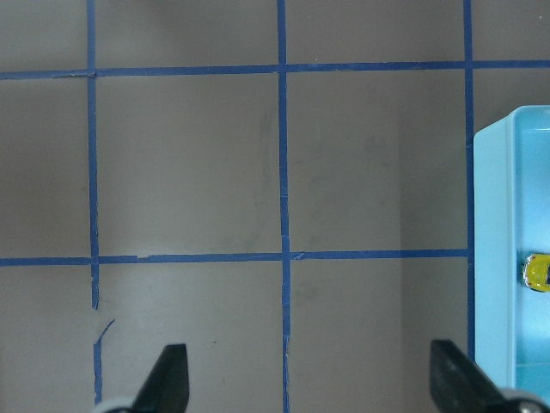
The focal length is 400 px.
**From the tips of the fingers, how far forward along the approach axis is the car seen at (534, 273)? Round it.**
~13 in

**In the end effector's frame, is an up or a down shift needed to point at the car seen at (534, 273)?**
down

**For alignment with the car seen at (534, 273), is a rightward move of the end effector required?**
yes

